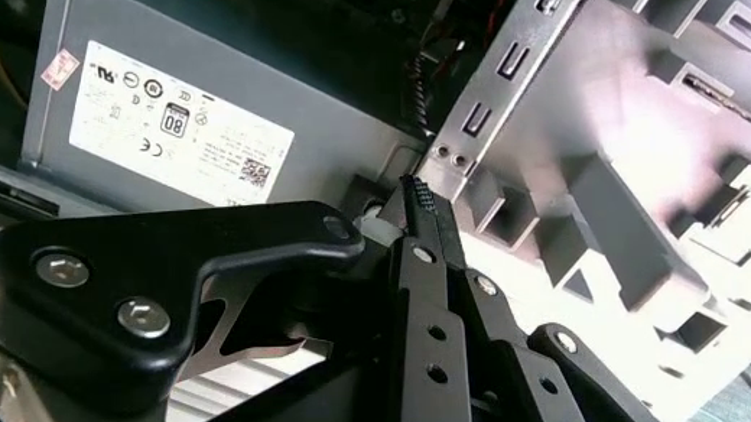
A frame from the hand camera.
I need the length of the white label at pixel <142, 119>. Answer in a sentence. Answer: The longest side of the white label at pixel <142, 119> is approximately 7.7 cm.
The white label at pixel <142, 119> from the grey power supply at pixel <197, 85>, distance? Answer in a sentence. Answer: Between the white label at pixel <142, 119> and the grey power supply at pixel <197, 85>, the distance is 2.6 cm.
